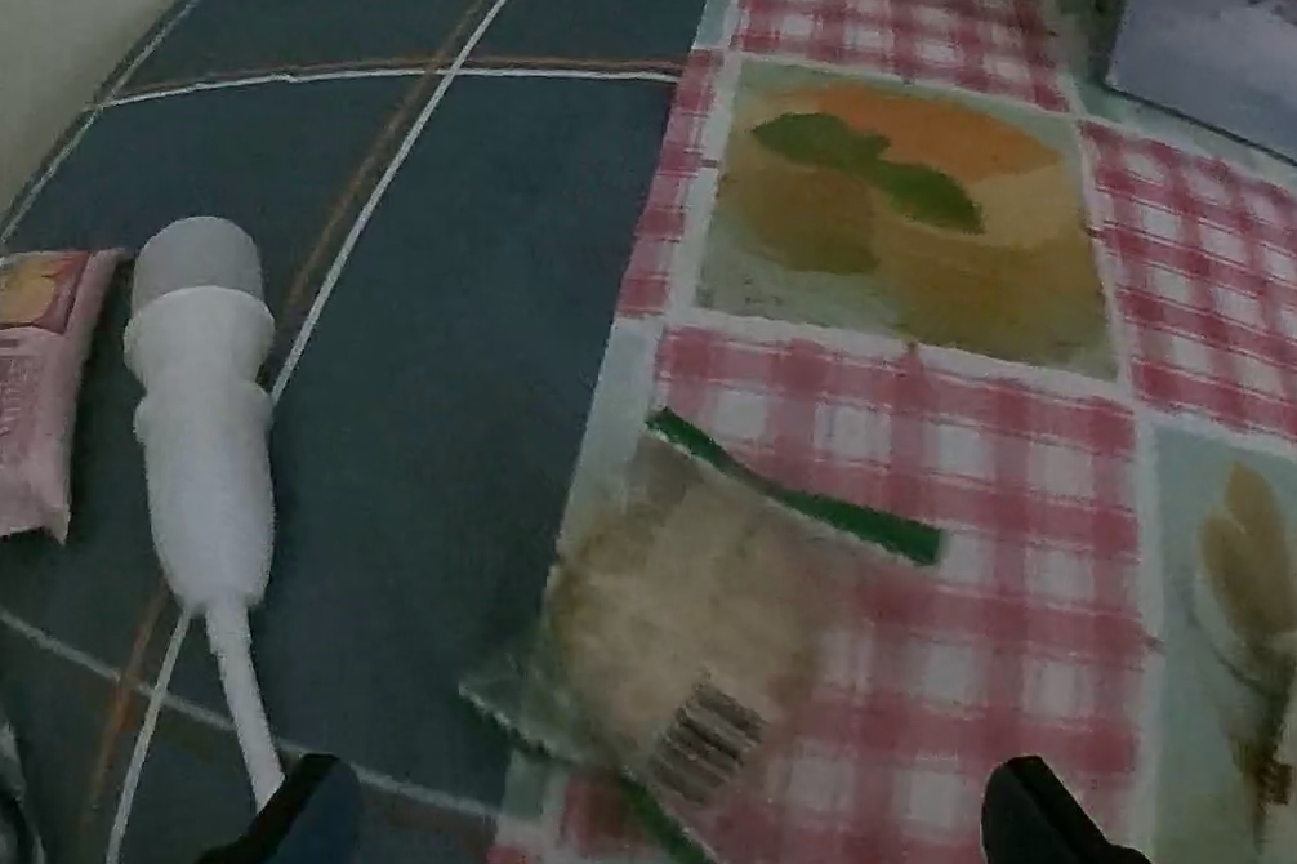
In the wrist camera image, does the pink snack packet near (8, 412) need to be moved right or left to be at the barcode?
right
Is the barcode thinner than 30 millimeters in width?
yep
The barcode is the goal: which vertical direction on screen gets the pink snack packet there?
down
